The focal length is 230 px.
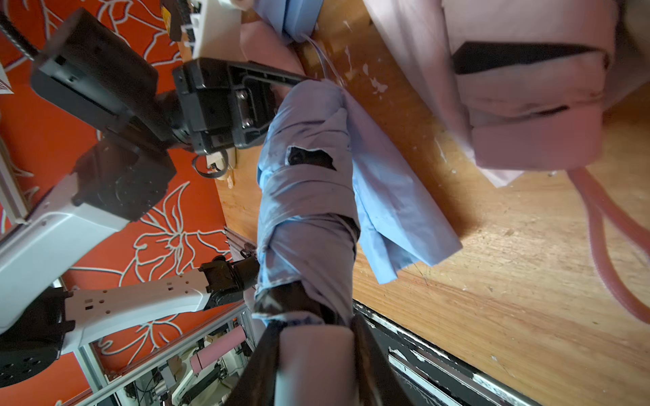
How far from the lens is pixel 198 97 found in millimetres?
190

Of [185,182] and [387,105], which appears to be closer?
[387,105]

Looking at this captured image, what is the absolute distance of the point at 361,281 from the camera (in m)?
0.290

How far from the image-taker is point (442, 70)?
139 millimetres

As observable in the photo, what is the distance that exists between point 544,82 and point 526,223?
0.089 m

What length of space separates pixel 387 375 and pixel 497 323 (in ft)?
0.546

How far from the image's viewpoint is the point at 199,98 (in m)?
0.190

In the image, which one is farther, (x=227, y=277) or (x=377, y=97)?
(x=227, y=277)

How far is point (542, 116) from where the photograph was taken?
0.098m

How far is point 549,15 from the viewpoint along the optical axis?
0.280 ft

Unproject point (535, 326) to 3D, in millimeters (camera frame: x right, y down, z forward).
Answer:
(149, 82, 156)

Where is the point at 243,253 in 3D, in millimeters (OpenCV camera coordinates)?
(-208, 145, 633)

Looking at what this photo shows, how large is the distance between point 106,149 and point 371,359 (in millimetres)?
309

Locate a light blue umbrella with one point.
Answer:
(305, 210)

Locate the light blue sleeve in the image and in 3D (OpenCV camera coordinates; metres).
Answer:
[387, 197], at (0.055, -0.001, 0.180)

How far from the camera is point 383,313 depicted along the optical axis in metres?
0.273

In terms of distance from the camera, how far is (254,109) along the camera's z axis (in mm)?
207

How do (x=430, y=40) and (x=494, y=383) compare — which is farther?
(x=494, y=383)

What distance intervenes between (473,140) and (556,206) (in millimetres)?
59
